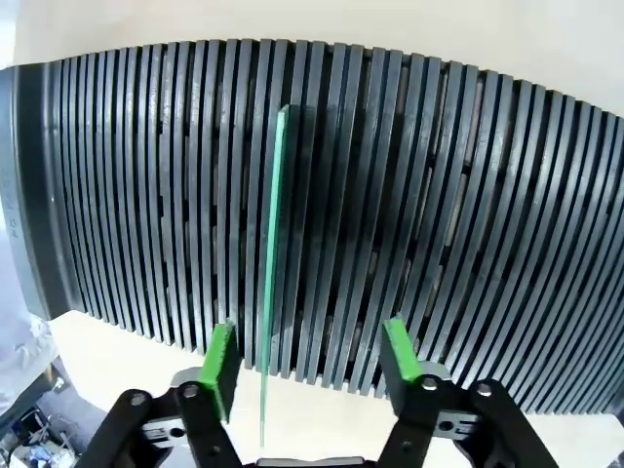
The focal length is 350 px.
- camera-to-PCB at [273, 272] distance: 16.7 cm.
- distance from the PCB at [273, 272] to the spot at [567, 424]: 25.2 cm.
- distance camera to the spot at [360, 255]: 16.3 cm.
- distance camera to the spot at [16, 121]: 15.0 cm.
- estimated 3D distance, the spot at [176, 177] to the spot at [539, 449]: 18.3 cm.
